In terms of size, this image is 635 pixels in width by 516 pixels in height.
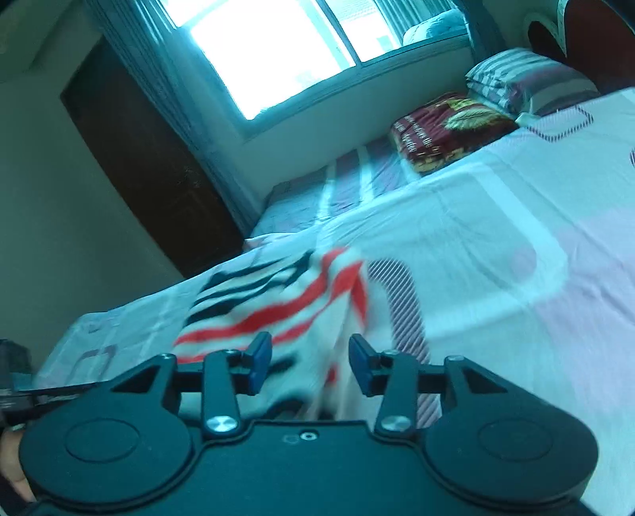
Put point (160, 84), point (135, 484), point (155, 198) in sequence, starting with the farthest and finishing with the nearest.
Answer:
point (155, 198), point (160, 84), point (135, 484)

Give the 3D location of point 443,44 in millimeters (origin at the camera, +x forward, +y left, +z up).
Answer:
(1236, -775, 1341)

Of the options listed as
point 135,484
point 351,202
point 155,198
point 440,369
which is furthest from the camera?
point 155,198

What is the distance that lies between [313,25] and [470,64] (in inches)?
38.81

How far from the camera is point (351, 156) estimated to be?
5.391 feet

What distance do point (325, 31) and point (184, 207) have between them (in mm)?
1592

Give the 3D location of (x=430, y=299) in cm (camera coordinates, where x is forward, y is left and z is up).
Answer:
(23.2, -9.8, -2.3)

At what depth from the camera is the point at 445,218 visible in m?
0.297

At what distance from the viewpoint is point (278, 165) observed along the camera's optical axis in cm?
181.6

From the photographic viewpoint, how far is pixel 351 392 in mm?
197

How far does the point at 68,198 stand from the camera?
161.5cm

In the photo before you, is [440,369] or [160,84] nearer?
[440,369]

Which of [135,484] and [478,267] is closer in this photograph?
[135,484]

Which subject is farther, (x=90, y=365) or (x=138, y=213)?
(x=138, y=213)

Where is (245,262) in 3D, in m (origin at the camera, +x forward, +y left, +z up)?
(0.476, 0.108, 0.016)

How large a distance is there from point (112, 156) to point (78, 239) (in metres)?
0.702

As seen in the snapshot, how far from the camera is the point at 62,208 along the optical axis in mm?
1571

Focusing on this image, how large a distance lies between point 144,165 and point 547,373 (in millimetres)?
2379

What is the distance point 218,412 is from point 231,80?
2.078 meters

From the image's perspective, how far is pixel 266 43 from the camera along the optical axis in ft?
4.800

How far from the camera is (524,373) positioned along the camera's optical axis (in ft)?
0.471

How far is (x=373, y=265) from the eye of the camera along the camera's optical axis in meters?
0.304

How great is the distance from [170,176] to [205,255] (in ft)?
2.320
